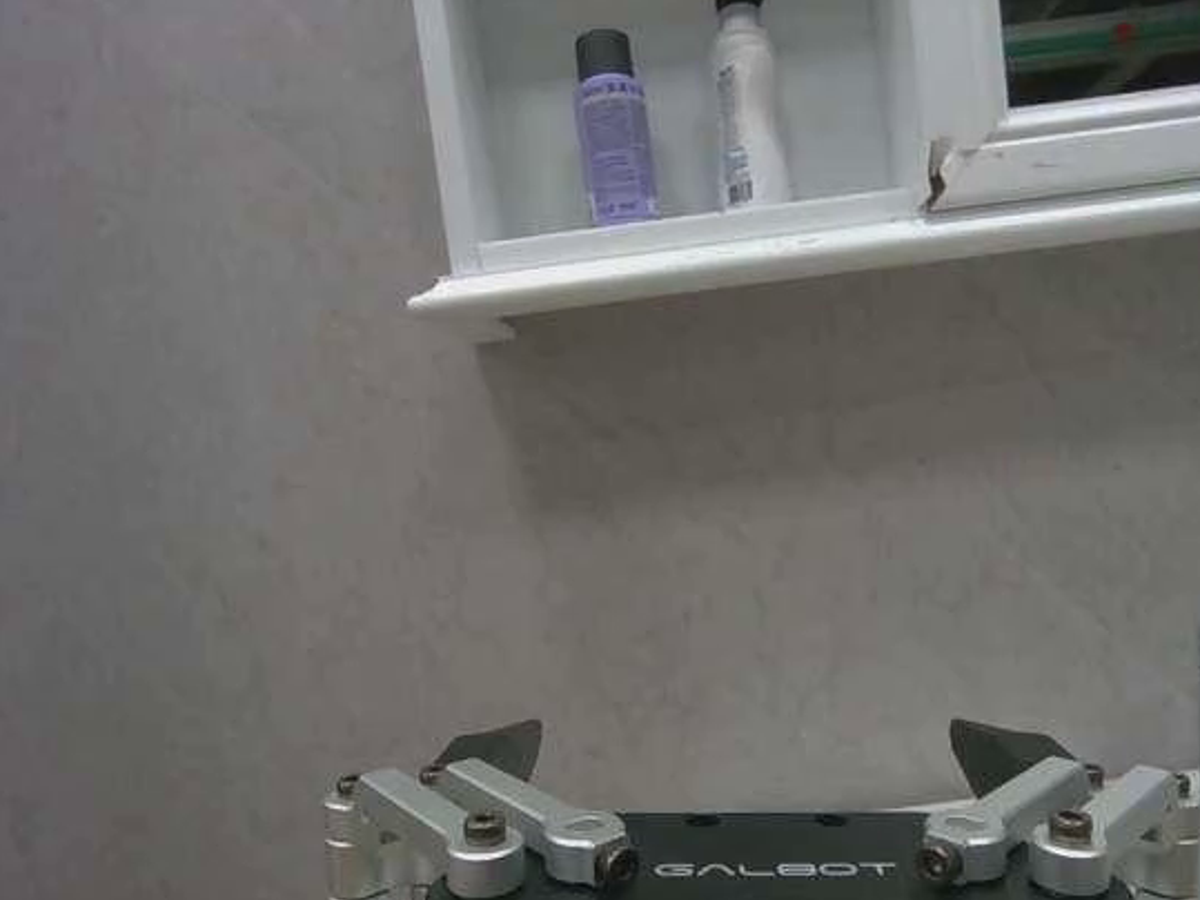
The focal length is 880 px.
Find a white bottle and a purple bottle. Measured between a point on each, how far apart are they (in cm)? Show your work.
White bottle: pixel (746, 72), depth ≈ 54.7 cm
Purple bottle: pixel (613, 121), depth ≈ 52.5 cm
Difference in the image plane ≈ 9.2 cm
Depth difference = 54.7 - 52.5 = 2.2 cm
Distance = √(difference in the image plane² + depth difference²) = √(9.2² + 2.2²) = 9.5 cm
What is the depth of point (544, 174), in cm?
60.3
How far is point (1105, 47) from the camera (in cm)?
53.0
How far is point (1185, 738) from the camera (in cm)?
63.7
